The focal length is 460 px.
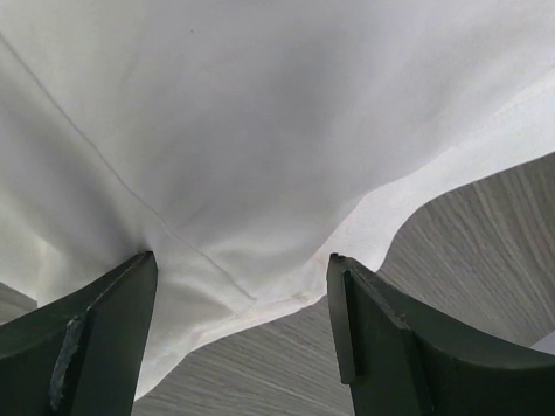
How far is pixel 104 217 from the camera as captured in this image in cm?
12.8

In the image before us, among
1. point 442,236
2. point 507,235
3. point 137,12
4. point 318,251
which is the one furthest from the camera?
point 507,235

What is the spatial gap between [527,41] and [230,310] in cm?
12.7

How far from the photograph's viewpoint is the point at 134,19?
101 millimetres

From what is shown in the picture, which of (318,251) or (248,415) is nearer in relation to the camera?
(318,251)

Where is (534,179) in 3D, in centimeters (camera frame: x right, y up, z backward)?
(11.2, 1.2, -20.5)

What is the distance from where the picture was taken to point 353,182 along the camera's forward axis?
15.3 cm

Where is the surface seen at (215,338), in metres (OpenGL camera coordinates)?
(-0.024, -0.050, -0.173)

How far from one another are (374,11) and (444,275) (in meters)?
0.147

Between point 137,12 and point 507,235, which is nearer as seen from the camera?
point 137,12

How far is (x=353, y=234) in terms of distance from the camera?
0.169 metres

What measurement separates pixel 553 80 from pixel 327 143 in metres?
0.078

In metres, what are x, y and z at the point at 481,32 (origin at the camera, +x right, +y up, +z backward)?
(0.059, 0.050, -0.134)

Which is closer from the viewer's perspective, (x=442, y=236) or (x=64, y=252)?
(x=64, y=252)

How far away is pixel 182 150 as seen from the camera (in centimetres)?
12.5

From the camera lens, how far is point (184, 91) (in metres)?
0.115

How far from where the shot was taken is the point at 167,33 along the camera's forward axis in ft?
0.346

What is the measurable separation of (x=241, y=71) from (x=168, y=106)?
0.068 feet

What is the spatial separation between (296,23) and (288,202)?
54mm

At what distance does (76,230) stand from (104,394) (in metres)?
0.047

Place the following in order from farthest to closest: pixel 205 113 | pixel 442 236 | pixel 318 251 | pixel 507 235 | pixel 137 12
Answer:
pixel 507 235 → pixel 442 236 → pixel 318 251 → pixel 205 113 → pixel 137 12

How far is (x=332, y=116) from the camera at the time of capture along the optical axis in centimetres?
13.5

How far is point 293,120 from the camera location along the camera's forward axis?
0.131m
